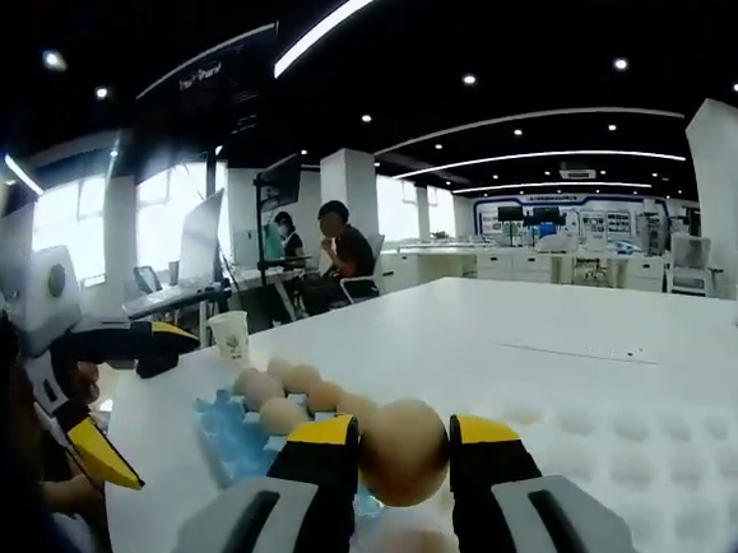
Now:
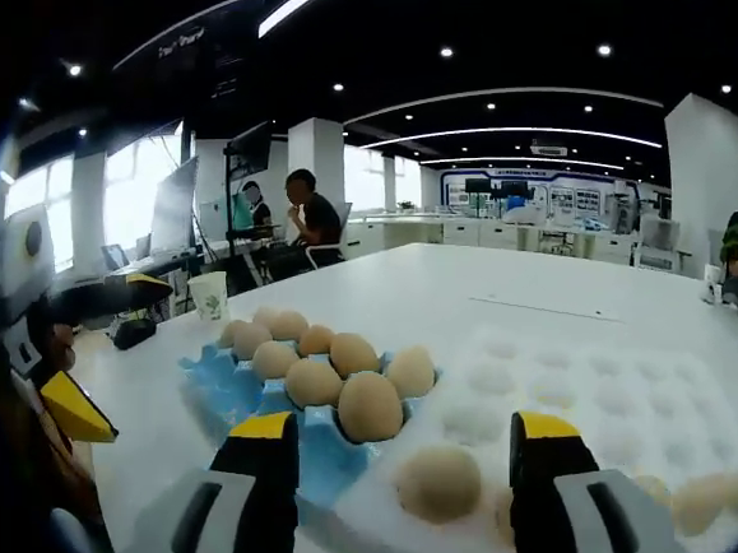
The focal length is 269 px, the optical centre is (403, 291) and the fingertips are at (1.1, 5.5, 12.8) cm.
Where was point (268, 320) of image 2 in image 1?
[280, 372]
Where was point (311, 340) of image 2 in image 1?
[319, 398]
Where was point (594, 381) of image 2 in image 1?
[617, 445]
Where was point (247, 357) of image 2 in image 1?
[256, 409]
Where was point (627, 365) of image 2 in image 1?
[655, 420]
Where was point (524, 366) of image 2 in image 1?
[543, 429]
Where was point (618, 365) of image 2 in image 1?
[644, 422]
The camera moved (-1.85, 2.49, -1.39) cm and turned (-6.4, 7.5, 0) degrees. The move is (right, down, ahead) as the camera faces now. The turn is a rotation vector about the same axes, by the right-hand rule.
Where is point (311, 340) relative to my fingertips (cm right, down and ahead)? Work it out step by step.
In image 1: (319, 398)
Lens distortion: too large to triangulate
Depth by eye ≈ 22.4 cm
Right of the camera ≈ -8.1 cm
Down from the camera ≈ 4.3 cm
Offset = (right, down, depth) - fingertips = (-8.1, 4.3, 22.4) - (1.1, 5.5, 12.8) = (-9.2, -1.2, 9.6) cm
Would the fingertips close on that exact spot? no
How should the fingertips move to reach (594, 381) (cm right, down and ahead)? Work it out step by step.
In image 1: (617, 445)
Lens distortion: too large to triangulate
Depth by eye ≈ 16.8 cm
Right of the camera ≈ 15.4 cm
Down from the camera ≈ 7.3 cm
Offset = (right, down, depth) - fingertips = (15.4, 7.3, 16.8) - (1.1, 5.5, 12.8) = (14.3, 1.8, 4.0) cm
Would the fingertips close on that exact spot? no
